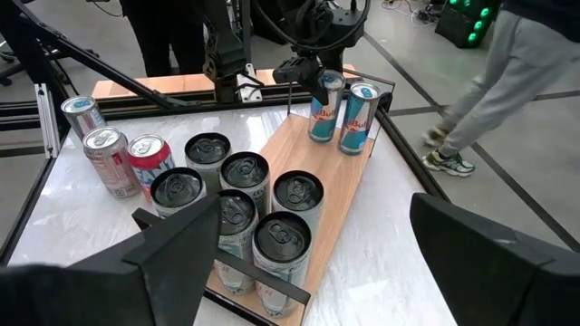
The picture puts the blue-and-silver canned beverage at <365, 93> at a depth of 50.3 cm.
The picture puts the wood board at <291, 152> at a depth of 57.8 cm.
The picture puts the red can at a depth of 44.6 cm.
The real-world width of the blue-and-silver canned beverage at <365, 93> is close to 5.0 cm.
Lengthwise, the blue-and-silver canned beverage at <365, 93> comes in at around 13.6 cm.
